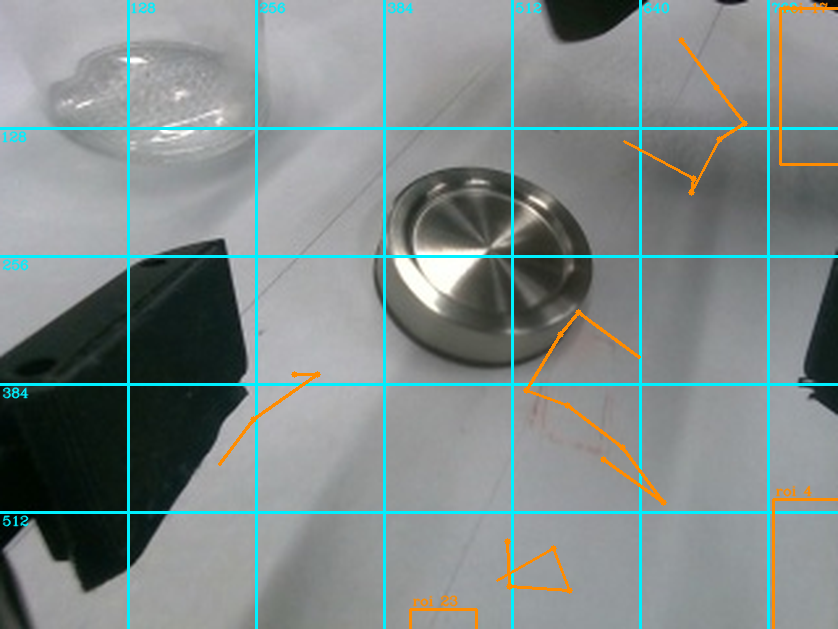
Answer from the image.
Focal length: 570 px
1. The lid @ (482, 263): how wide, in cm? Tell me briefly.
Measured across, the lid @ (482, 263) comes to 6.9cm.
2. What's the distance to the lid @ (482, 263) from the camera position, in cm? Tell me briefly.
The depth of the lid @ (482, 263) is 18.6cm.
